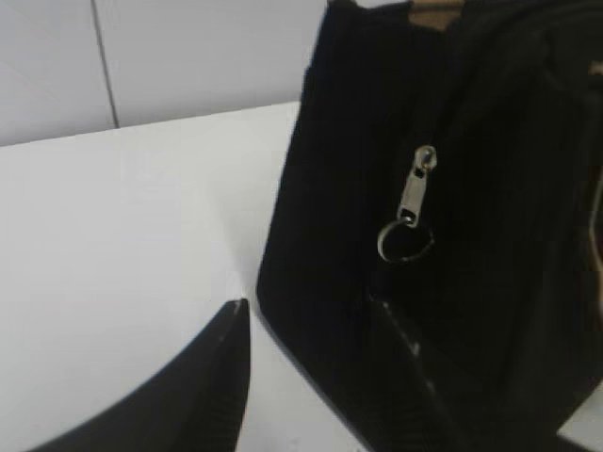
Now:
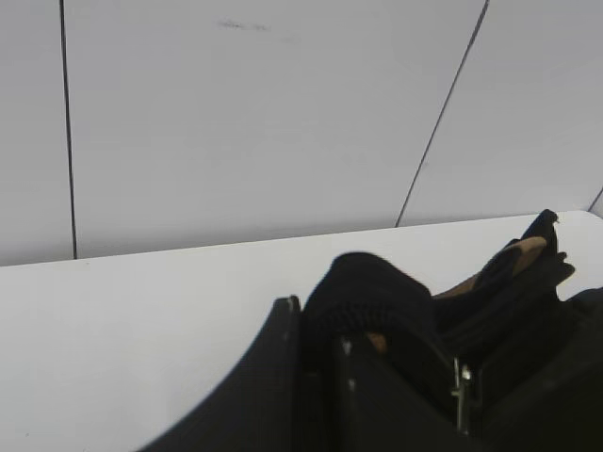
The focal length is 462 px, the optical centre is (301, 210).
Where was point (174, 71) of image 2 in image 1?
out of view
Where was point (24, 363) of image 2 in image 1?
[81, 206]
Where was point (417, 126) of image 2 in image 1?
out of view
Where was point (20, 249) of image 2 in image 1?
[61, 123]
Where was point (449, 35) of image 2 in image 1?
out of view
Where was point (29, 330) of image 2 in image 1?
[82, 182]
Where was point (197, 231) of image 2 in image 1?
[230, 95]
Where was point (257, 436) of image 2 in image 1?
on the gripper
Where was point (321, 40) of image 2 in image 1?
out of view
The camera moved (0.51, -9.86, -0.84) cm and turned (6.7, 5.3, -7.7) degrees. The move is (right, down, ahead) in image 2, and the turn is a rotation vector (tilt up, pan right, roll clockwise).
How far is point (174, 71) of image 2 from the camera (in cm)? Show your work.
Match in image 1: out of view, so can't triangulate
Estimated depth ≈ 39.6 cm
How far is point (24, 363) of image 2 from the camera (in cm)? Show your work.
Match in image 1: (81, 206)
Lens distortion: small
With the camera's turn undone = (81, 206) rotated by (-6.7, -5.3, 7.7) degrees = (25, 227)
Shift in y = 227 - 363 = -136 px
Pixels from centre = 227 - 210 = 17 px
Depth = (focal length * move down - pixels from centre * move ahead) / shift = (462 * (-9.86) - 17 * (-0.84)) / (-136) = (-4555.32 - (-14.28)) / (-136) = -4541.04 / (-136) = 33.4 cm
